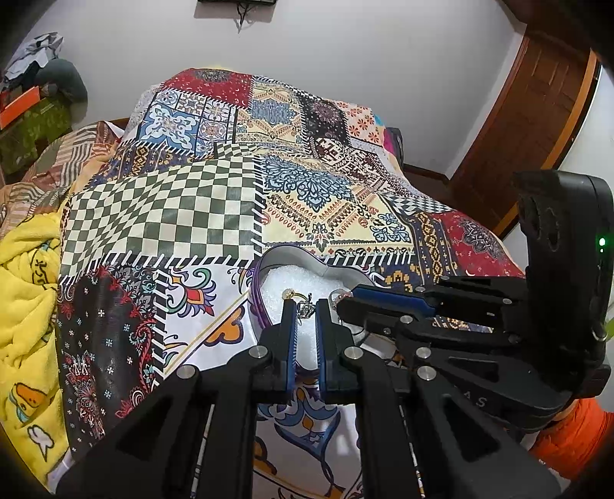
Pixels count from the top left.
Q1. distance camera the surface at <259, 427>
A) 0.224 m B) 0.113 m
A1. B) 0.113 m

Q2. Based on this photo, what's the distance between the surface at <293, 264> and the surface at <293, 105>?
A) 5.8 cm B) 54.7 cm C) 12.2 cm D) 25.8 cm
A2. B) 54.7 cm

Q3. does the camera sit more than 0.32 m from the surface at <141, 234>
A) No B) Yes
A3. A) No

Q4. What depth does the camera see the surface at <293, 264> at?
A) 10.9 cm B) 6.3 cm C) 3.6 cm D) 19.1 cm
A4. D) 19.1 cm

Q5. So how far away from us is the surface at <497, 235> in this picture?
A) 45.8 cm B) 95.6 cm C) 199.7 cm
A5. B) 95.6 cm

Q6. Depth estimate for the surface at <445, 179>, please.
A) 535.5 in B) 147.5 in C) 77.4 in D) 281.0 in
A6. C) 77.4 in

